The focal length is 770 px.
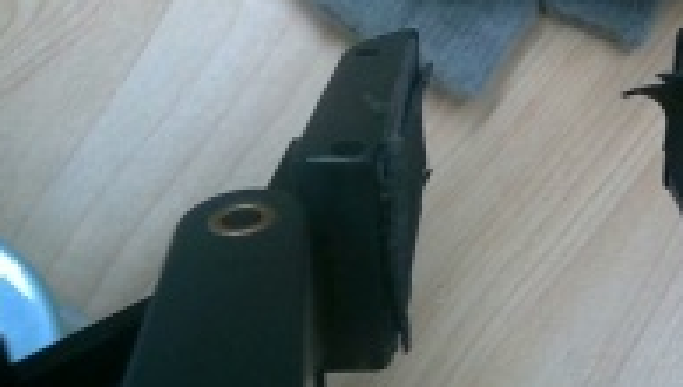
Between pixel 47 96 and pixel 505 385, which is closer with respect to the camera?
pixel 505 385

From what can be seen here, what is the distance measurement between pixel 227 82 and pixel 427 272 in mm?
67

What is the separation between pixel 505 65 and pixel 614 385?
3.19 inches

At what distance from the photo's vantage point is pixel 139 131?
0.622ft

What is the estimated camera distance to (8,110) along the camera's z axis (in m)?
0.19

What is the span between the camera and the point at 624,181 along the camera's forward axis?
17.9 centimetres

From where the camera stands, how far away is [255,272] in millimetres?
72

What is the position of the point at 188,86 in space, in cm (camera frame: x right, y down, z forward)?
(-3.6, -2.6, 19.2)

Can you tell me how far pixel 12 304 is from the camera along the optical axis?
96 mm

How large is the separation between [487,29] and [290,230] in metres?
0.12

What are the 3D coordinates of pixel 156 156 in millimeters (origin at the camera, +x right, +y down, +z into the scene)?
(-41, -9, 188)

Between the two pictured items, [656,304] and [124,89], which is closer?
[656,304]

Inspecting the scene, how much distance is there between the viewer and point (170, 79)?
0.633 feet

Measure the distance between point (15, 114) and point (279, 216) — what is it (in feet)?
0.44

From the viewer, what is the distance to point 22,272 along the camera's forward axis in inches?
3.81

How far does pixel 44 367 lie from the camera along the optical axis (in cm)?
7.5

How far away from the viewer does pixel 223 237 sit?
0.253ft

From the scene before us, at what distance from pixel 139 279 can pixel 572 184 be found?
0.328 ft

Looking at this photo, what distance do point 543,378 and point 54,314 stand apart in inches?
4.30

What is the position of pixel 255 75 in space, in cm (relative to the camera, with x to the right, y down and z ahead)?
(-2.0, -2.9, 19.2)
